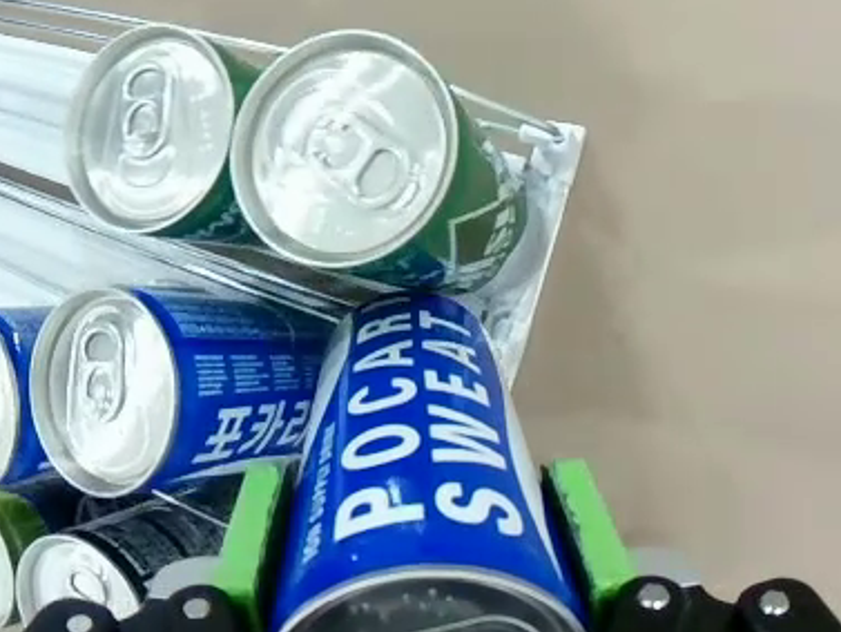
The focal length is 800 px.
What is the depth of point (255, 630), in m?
0.105
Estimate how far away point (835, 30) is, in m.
0.268
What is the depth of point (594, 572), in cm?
11.3
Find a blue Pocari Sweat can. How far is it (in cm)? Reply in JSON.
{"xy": [163, 387], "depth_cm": 18.2}
